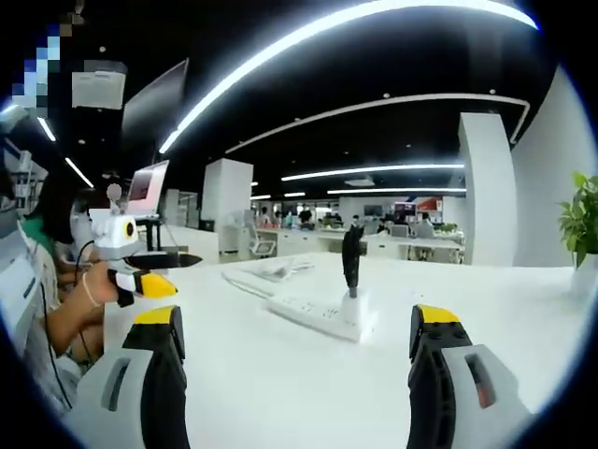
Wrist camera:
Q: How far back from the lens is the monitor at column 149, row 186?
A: 28.5 in
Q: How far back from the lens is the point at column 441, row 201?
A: 167.8 in
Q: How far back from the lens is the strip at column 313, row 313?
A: 12.7 in
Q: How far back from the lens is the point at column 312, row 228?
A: 168.4 in
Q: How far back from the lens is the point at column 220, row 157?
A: 189.6 in
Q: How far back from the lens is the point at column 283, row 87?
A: 92.5 in
